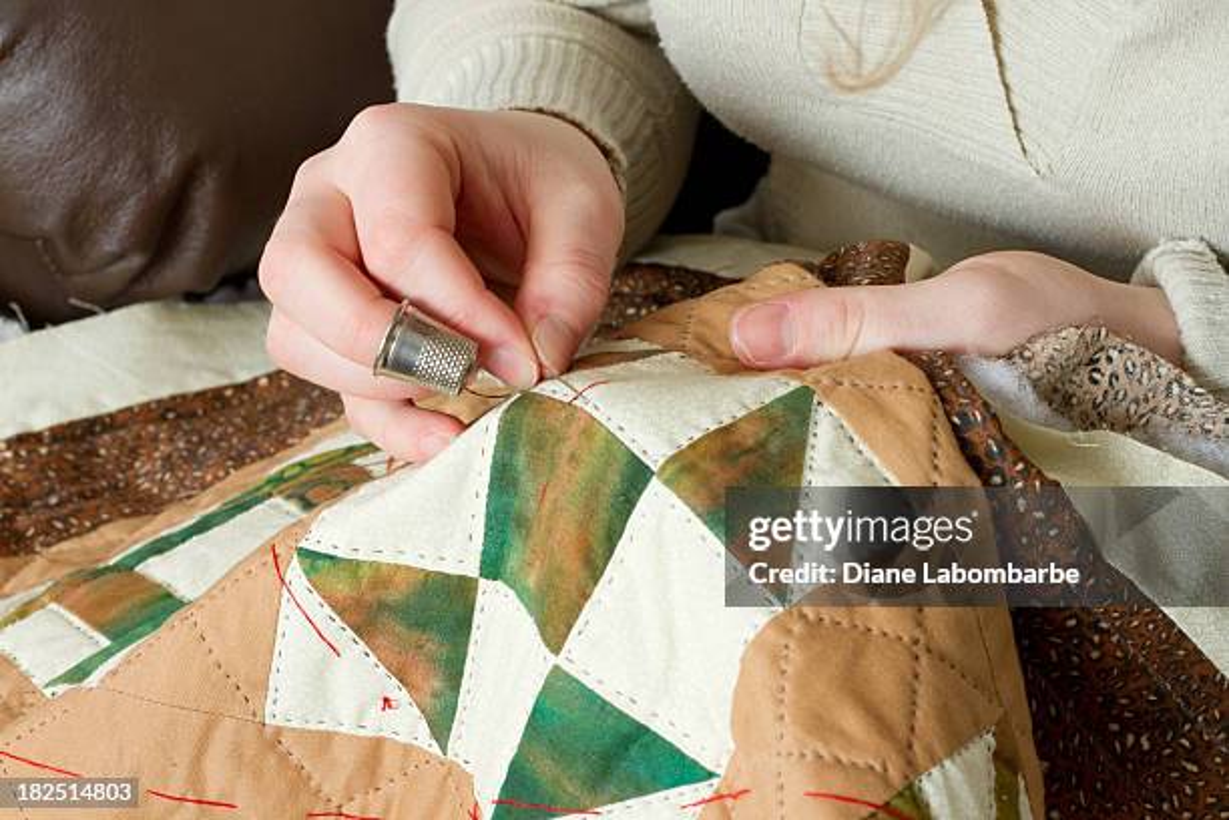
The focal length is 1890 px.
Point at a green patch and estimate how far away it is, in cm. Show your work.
Pixel: (557, 509)
Edges: (547, 646), (563, 402)
Apparent size = sqrt((563 - 547)**2 + (646 - 402)**2) = 245 px
Actual size ~ 5.8 cm
Depth = focal length * actual size / apparent size = 1890 * 5.8 / 245 = 44.7 cm
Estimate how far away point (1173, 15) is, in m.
0.56
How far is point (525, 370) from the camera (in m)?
0.48
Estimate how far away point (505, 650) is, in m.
0.46
